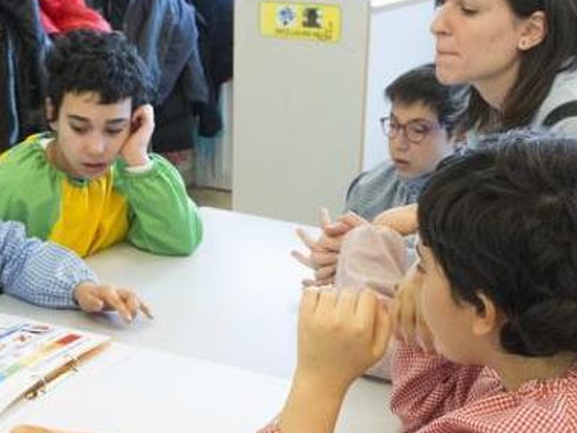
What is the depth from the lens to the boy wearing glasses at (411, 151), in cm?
224.2
